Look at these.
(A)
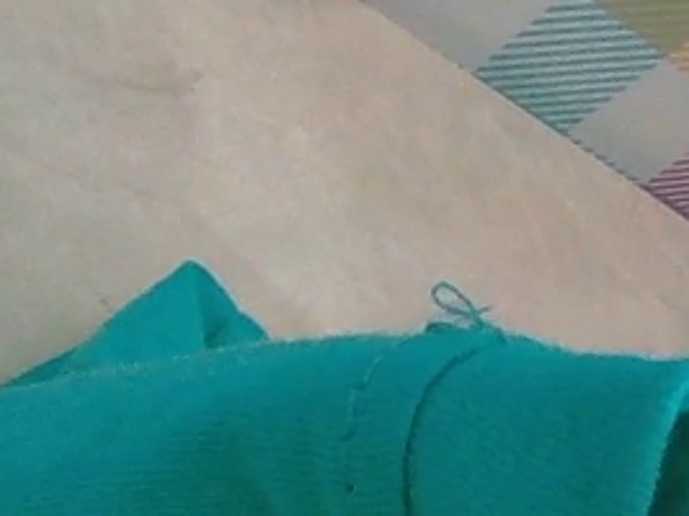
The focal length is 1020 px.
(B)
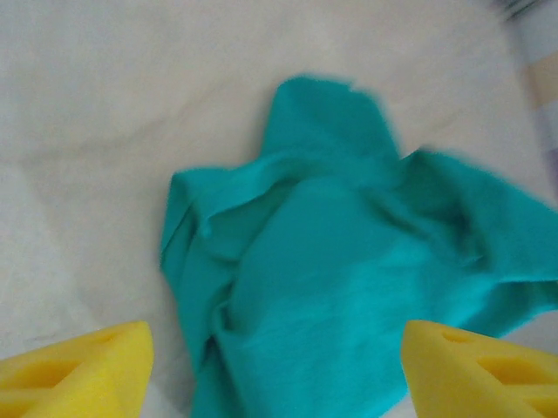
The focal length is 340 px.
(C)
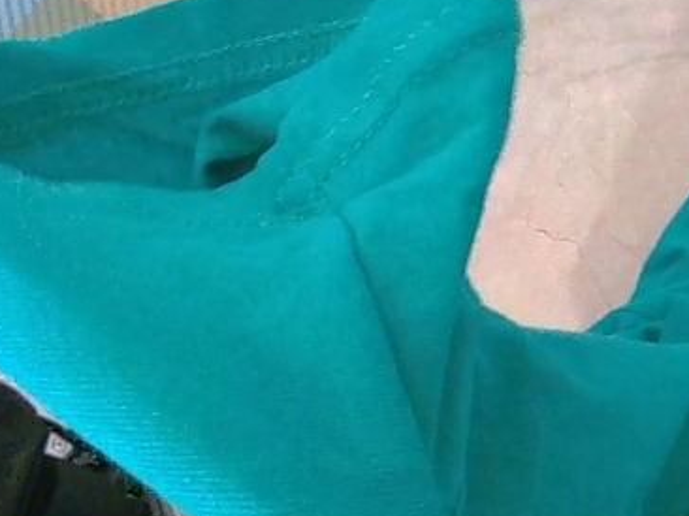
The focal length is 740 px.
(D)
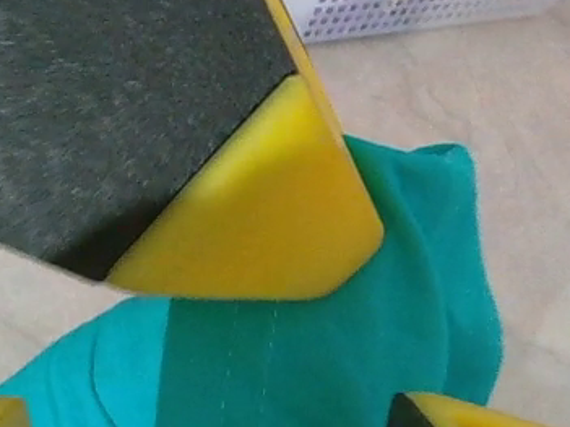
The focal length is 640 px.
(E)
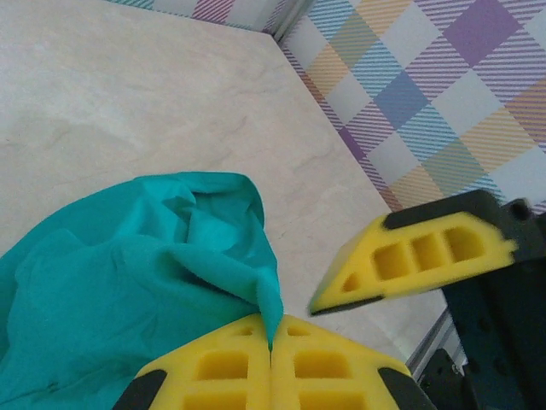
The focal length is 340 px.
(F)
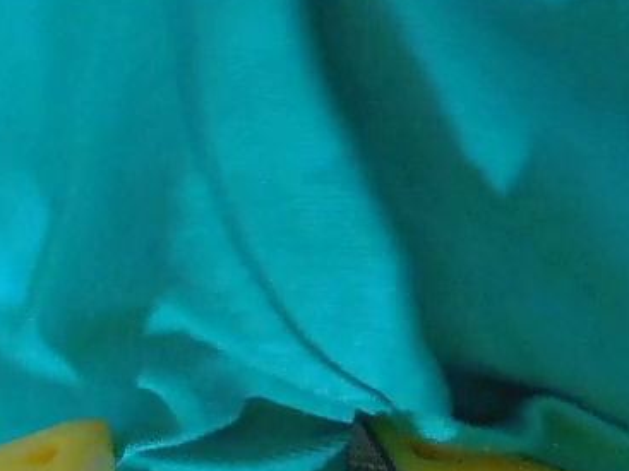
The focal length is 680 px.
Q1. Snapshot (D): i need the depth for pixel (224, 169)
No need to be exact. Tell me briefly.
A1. The distance from the camera to pixel (224, 169) is 7 centimeters.

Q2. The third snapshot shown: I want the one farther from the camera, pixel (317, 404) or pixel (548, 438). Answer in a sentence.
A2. Between pixel (317, 404) and pixel (548, 438), the greater distance from the camera belongs to pixel (548, 438).

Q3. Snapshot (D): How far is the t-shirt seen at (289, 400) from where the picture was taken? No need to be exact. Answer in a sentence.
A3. The estimated depth of the t-shirt seen at (289, 400) from the camera is 10 centimeters.

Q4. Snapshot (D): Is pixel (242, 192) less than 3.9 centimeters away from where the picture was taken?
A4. no

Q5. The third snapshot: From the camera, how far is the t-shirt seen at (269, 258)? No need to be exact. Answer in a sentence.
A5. The distance from the camera to the t-shirt seen at (269, 258) is 8 centimeters.

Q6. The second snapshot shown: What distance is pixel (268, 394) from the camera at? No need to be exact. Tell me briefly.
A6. Pixel (268, 394) has a depth from the camera of 18 centimeters.

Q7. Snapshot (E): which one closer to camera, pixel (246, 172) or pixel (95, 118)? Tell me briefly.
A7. Depth-wise, of pixel (246, 172) and pixel (95, 118), the nearer is pixel (95, 118).

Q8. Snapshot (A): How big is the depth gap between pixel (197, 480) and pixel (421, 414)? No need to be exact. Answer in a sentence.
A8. Pixel (197, 480) is more remote from the camera than pixel (421, 414) by 2 centimeters.

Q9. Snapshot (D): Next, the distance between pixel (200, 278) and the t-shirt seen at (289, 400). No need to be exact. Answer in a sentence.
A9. The distance separating pixel (200, 278) and the t-shirt seen at (289, 400) is roughly 3 centimeters.

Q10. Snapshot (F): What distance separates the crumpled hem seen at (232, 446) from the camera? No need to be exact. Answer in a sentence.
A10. The crumpled hem seen at (232, 446) lies at roughly 10 centimeters from the camera.

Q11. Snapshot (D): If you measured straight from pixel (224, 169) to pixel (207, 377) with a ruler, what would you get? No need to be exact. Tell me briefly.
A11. The distance from pixel (224, 169) to pixel (207, 377) is 4 centimeters.

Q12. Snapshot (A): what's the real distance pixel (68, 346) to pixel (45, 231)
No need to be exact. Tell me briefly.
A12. Pixel (68, 346) and pixel (45, 231) sit about 5 centimeters from each other.

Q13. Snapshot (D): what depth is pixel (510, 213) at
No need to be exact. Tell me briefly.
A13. The picture puts pixel (510, 213) at a depth of 47 centimeters.

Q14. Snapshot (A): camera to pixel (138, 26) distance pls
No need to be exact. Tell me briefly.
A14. From the lens, pixel (138, 26) is about 47 centimeters away.

